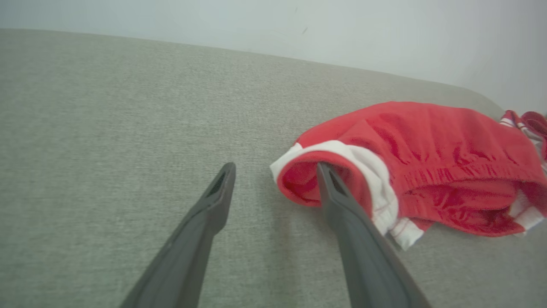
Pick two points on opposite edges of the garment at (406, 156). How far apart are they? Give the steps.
Actual span: about 12.5 cm
Opposite edges: (399, 101), (417, 238)
Apparent span = sqrt((417 - 399)^2 + (238 - 101)^2) = 138 px
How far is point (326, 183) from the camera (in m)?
0.093
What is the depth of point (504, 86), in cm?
68.6
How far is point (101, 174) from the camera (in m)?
0.136
